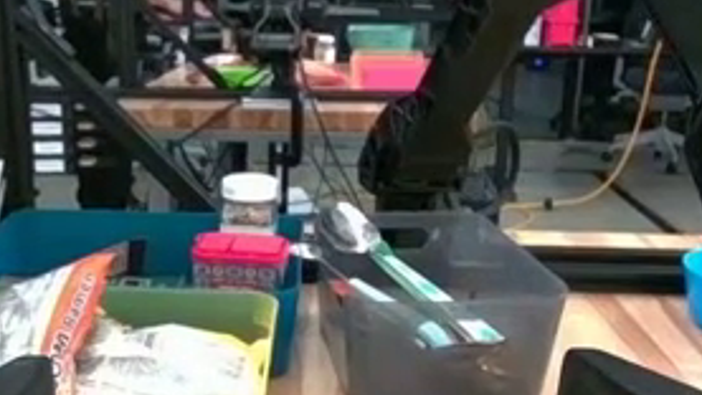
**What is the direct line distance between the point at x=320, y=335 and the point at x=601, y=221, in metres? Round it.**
2.91 metres

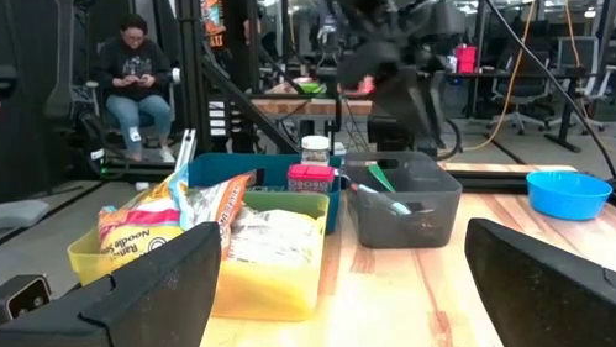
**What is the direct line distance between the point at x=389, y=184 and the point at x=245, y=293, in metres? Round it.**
0.34 metres

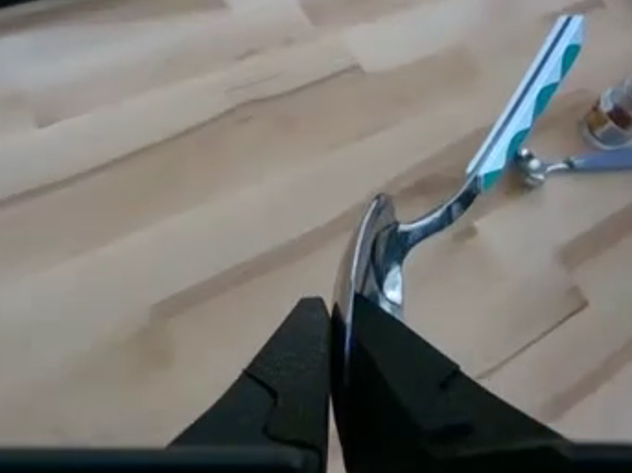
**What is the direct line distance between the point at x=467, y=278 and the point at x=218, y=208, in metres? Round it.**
0.17 metres

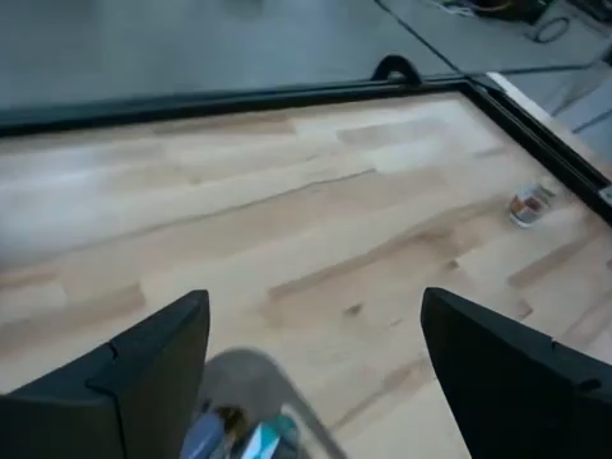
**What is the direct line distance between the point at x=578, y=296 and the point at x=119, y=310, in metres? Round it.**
0.50 metres

